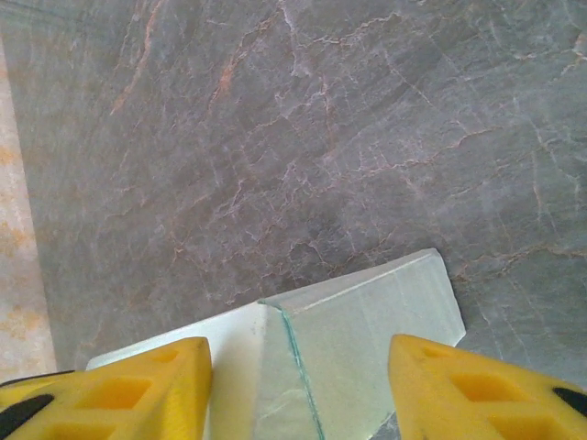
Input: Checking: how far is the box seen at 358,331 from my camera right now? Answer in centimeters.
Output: Roughly 10.1 cm.
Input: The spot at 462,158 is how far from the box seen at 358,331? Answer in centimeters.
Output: Roughly 9.3 cm.
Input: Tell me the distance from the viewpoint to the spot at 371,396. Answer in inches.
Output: Roughly 3.8 in.
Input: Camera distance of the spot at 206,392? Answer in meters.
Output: Roughly 0.089 m.
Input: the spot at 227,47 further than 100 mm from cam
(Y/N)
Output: Y.
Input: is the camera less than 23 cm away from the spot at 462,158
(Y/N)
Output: Y.
